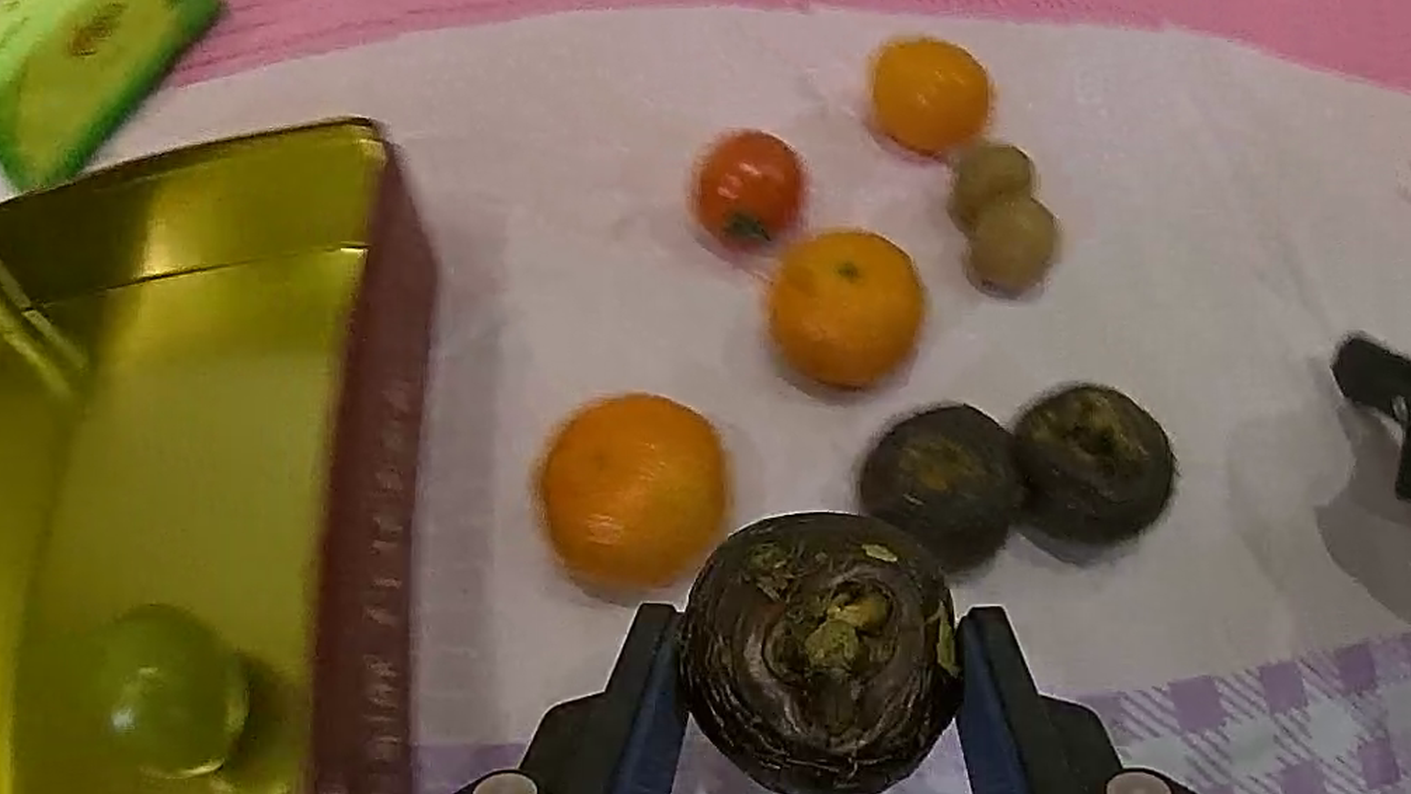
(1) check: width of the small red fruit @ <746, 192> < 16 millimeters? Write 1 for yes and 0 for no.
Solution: 0
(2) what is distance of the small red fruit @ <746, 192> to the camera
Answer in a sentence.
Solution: From the lens, the small red fruit @ <746, 192> is about 21 centimeters away.
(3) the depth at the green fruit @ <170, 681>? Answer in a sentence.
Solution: The range from the camera to the green fruit @ <170, 681> is 13 centimeters.
